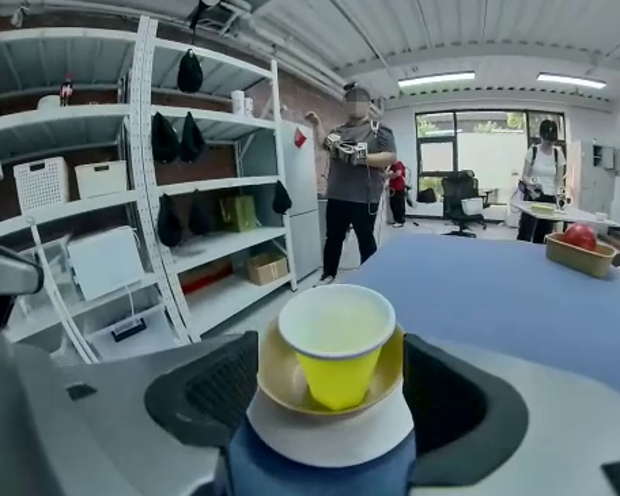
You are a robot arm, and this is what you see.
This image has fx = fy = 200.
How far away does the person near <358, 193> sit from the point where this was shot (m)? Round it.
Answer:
1.45m
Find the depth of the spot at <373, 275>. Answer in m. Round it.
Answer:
0.37m
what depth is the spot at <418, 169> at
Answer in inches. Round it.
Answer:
159in
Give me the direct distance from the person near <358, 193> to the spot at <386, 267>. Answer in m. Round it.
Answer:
1.16m
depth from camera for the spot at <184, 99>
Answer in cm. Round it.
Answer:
133cm
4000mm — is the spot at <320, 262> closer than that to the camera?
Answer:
yes
